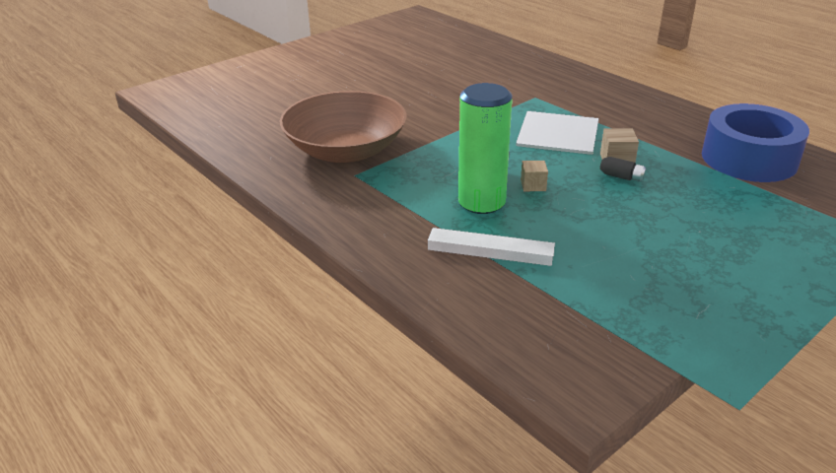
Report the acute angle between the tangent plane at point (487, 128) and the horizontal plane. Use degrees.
90 degrees
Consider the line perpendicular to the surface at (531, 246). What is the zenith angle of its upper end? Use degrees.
0 degrees
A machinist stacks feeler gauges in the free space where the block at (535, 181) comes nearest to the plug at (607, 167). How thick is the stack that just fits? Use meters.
0.068 m
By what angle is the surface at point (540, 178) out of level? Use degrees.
90 degrees
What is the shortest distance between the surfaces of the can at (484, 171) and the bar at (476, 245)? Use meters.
0.051 m
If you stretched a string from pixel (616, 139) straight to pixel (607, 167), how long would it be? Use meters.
0.039 m
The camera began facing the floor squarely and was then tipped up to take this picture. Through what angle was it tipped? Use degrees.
55 degrees
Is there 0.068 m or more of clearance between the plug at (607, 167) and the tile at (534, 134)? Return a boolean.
False
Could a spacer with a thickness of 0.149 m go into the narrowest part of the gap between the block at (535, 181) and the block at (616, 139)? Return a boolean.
False
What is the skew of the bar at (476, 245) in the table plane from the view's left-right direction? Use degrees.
14 degrees
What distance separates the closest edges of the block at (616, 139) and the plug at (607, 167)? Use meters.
0.004 m
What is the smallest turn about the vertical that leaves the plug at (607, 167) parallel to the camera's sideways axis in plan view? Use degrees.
31 degrees
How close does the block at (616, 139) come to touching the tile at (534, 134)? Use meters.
0.009 m
